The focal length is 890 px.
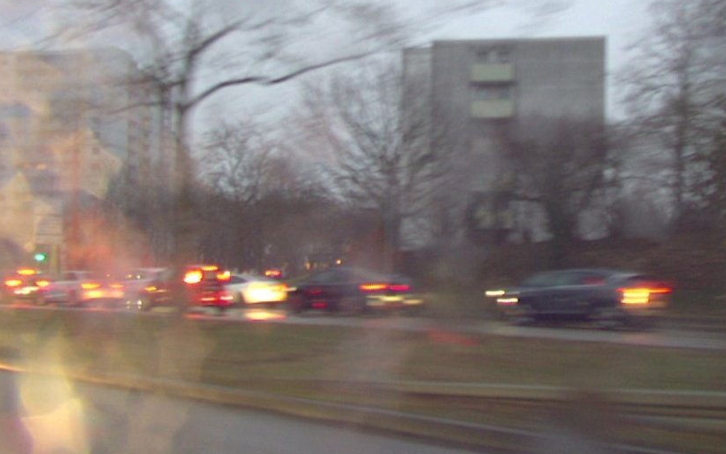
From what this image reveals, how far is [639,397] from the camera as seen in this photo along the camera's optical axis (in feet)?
31.9

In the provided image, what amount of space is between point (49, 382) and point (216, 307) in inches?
732

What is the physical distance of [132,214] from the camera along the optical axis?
63.9 metres

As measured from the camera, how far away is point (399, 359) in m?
13.7

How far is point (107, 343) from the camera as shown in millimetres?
18039

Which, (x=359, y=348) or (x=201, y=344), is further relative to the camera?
(x=201, y=344)

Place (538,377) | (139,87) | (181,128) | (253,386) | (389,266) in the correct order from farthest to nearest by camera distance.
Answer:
(389,266) > (139,87) > (181,128) > (538,377) > (253,386)

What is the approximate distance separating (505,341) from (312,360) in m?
3.20

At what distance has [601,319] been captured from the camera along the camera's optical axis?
2211cm

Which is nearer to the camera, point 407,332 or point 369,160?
point 407,332

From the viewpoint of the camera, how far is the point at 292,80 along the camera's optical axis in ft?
62.6

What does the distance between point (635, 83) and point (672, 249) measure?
1565 centimetres

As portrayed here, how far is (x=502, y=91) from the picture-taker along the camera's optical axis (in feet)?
226

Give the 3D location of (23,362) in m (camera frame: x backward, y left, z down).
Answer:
(-12.44, 4.62, 1.81)

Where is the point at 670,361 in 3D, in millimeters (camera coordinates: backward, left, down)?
(-11957, -4259, 1800)

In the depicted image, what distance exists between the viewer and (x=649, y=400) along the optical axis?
9.61 m

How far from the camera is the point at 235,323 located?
2052 centimetres

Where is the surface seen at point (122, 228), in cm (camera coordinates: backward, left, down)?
(-6344, 1680, 16)

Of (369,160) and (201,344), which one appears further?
(369,160)

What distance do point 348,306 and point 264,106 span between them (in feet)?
37.3

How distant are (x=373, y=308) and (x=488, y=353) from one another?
48.9 ft

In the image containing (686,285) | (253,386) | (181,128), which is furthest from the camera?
(686,285)

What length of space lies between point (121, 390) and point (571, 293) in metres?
14.9
